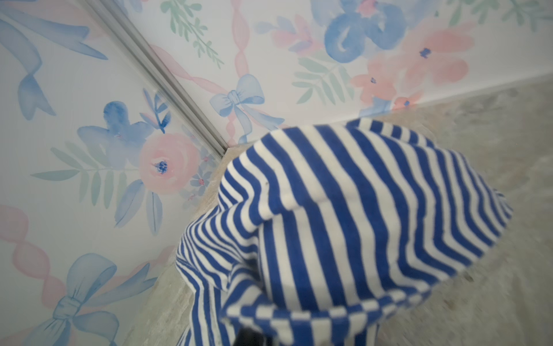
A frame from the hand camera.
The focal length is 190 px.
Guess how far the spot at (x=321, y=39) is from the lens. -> Close to 29 centimetres.
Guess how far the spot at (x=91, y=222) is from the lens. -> Close to 32 centimetres.
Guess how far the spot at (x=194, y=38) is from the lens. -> Close to 35 centimetres.
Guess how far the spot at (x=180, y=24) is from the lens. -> Close to 34 centimetres.
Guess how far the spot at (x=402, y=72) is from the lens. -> Close to 29 centimetres.
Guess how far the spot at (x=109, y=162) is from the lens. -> Close to 34 centimetres.
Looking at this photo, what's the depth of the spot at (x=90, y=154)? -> 32 centimetres.
